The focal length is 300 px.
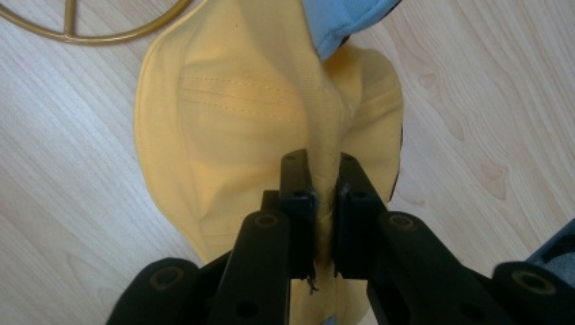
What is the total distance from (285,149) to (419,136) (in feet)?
0.49

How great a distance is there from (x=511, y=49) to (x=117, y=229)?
0.33 metres

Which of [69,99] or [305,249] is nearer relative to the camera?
[305,249]

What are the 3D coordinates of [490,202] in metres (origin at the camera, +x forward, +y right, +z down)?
(0.251, 0.174, 0.035)

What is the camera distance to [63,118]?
0.19 metres

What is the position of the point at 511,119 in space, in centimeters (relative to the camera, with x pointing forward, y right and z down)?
(24.6, 18.9, -3.6)

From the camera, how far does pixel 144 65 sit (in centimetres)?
18.6

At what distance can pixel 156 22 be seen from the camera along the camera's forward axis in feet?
0.62

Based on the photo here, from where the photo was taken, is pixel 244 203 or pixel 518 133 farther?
pixel 518 133

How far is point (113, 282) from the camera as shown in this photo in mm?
204

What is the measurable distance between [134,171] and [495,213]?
0.29m

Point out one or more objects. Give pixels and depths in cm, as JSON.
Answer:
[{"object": "yellow cap", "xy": [231, 122], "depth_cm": 13.3}]

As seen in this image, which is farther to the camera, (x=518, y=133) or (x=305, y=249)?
(x=518, y=133)

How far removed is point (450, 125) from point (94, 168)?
0.871ft

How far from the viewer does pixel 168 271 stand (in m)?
0.06

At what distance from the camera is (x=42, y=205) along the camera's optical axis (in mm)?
191

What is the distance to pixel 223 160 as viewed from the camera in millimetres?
142

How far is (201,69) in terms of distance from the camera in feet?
0.46
